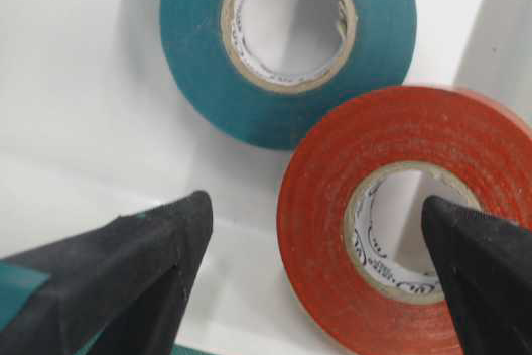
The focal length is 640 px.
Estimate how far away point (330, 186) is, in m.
0.16
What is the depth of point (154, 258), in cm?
12.3
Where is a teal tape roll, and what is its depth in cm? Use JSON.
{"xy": [265, 118], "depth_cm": 18.2}
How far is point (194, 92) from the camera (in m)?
0.18
